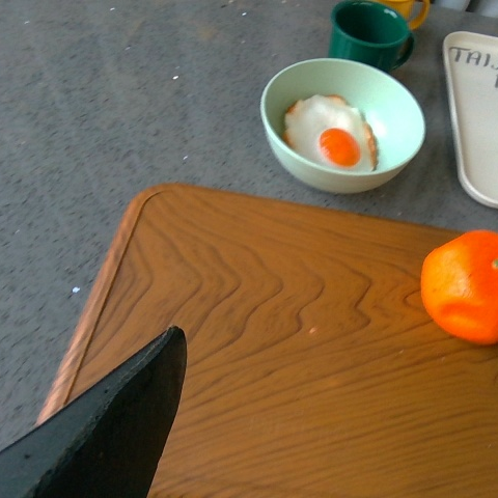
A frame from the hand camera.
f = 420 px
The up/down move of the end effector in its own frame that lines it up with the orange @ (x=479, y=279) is 6.7cm down.
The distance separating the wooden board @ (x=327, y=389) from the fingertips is 16.9cm.
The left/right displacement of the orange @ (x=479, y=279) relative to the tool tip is 9.2cm to the right.
